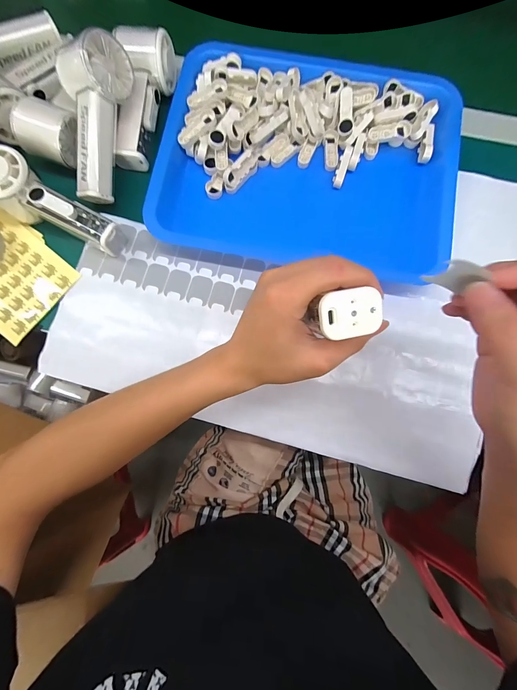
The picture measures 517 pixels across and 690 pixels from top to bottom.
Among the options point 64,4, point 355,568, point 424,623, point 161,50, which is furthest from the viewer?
point 424,623

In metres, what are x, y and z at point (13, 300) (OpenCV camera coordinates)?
(-0.277, -0.050, 0.340)

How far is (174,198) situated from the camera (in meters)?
0.340

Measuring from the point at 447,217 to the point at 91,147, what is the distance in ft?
1.278

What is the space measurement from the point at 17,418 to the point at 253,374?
1.297 ft

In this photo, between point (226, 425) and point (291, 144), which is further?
point (291, 144)

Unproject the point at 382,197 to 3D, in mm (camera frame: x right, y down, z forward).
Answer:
(144, -172, 350)

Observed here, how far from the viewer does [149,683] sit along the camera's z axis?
0.196 metres

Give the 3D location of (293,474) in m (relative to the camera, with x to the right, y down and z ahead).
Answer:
(0.051, 0.190, 0.441)

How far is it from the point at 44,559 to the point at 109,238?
0.362 metres

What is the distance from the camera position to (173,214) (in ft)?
1.105

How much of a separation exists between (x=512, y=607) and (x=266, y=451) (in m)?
0.268

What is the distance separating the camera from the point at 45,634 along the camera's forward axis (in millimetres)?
250

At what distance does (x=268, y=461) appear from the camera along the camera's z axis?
1.368ft

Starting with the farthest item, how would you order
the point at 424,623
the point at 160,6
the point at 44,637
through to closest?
the point at 424,623 > the point at 160,6 > the point at 44,637

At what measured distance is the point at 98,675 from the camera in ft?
0.652

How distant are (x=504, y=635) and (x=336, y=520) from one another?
194 millimetres

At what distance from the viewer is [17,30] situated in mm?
349

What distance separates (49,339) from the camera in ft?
1.097

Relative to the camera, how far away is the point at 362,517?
1.486 ft

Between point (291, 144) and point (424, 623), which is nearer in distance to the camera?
point (291, 144)

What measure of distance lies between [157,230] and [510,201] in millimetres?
418

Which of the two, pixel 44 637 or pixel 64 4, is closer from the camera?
pixel 44 637
